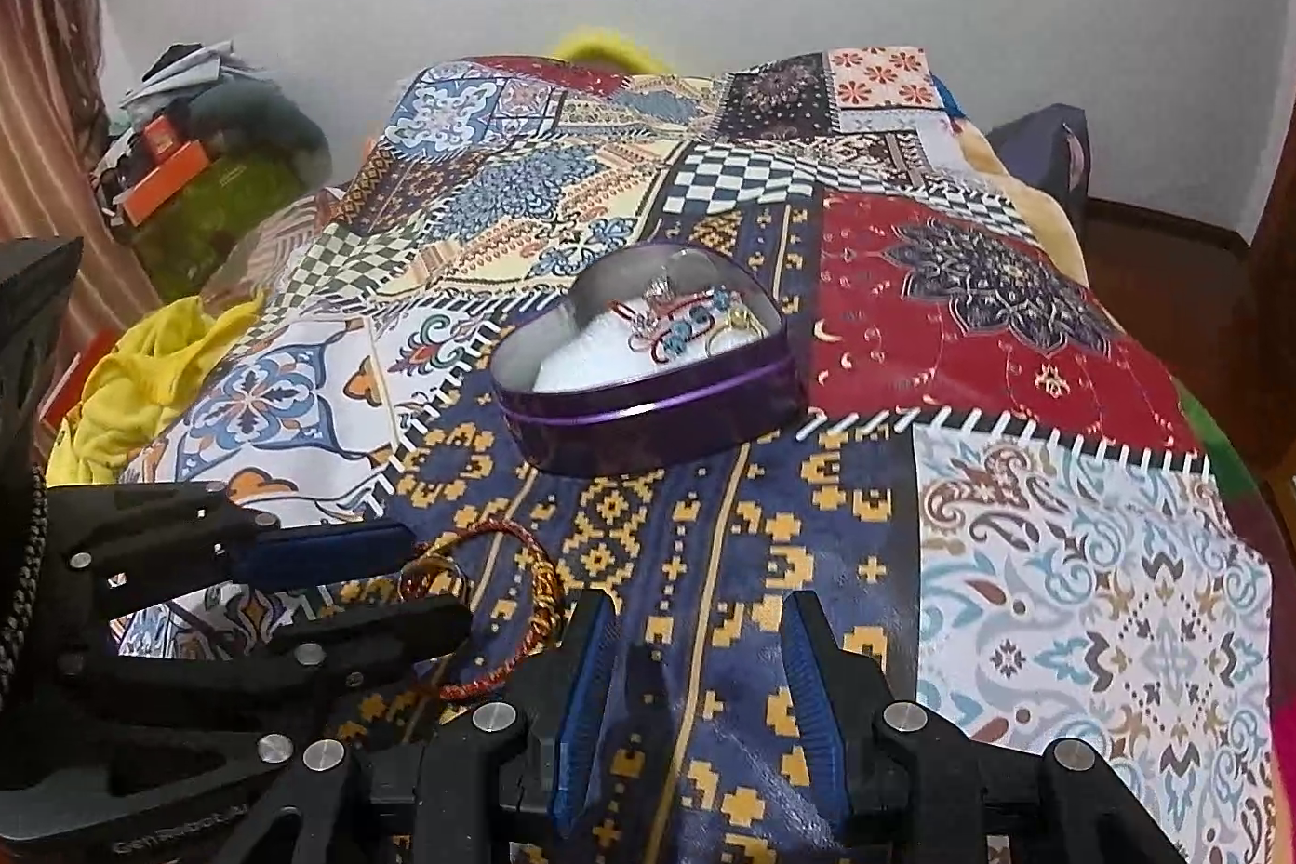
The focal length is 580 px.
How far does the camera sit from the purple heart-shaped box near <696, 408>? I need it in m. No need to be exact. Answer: about 0.17m
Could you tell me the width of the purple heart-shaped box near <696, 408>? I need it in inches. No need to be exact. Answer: about 4in
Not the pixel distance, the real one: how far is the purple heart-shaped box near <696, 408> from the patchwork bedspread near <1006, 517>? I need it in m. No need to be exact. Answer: about 0.09m
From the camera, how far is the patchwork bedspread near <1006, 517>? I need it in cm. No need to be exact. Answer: about 13cm
